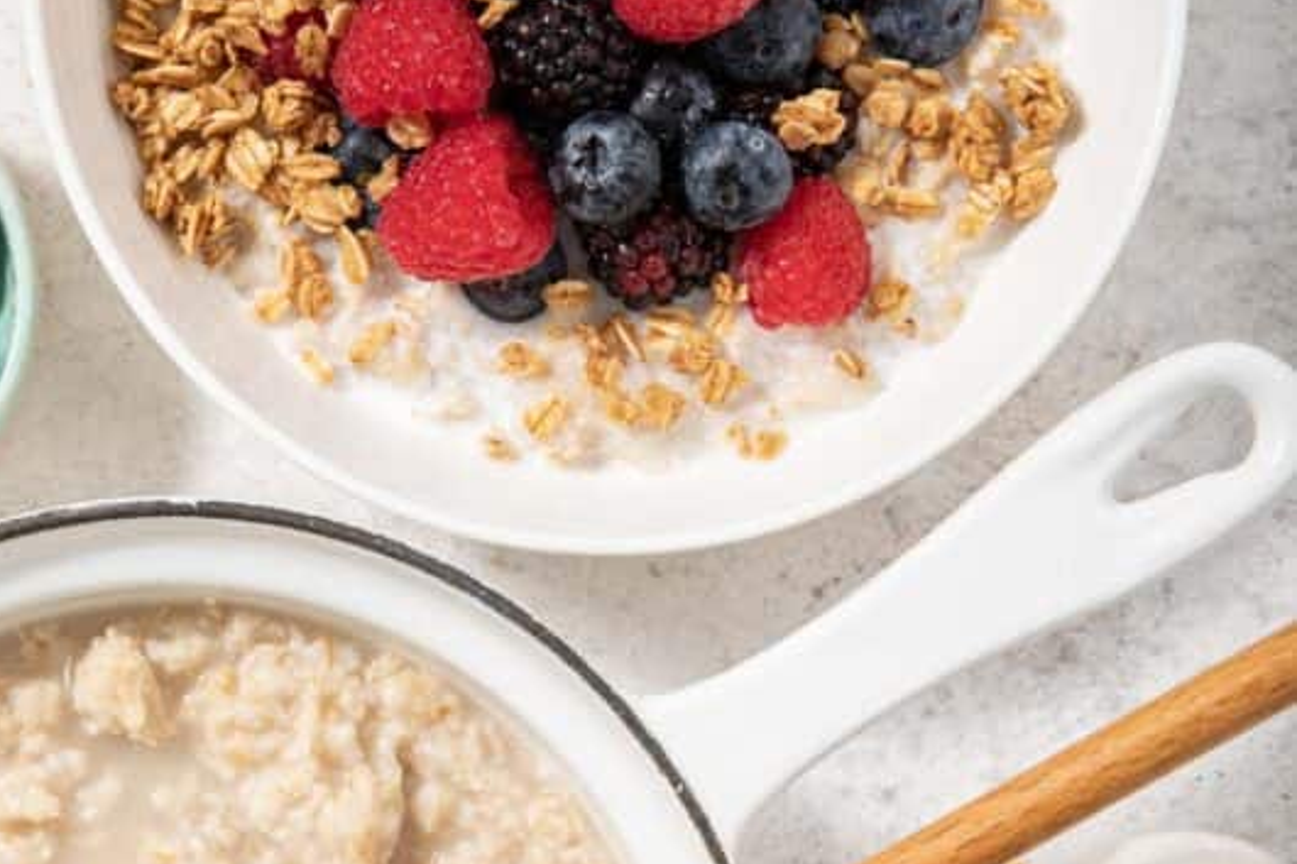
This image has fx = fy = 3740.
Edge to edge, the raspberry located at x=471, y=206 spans two centimetres.
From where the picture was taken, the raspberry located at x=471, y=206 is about fifty centimetres away.
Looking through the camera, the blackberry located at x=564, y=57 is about fifty-one centimetres away.
